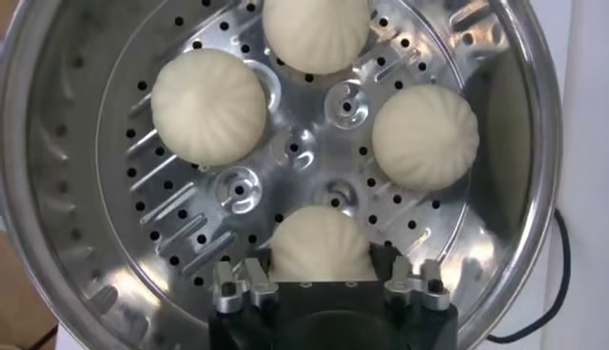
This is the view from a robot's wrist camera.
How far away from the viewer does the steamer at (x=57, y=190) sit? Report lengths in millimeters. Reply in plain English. Along the camera's viewing axis, the steamer at (x=57, y=190) is 182 millimeters out.
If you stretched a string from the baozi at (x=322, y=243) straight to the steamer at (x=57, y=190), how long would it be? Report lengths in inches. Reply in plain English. The direct distance between the baozi at (x=322, y=243) and the steamer at (x=57, y=190) works out to 6.5 inches.
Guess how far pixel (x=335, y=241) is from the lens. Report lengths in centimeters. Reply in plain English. The distance from the camera to pixel (x=335, y=241) is 21.6 centimeters.
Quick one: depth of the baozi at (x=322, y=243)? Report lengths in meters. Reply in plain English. The range from the camera to the baozi at (x=322, y=243) is 0.214 meters.
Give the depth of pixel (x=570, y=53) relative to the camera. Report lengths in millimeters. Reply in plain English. The range from the camera to pixel (x=570, y=53) is 403 millimeters.
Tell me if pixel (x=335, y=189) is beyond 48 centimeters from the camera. no
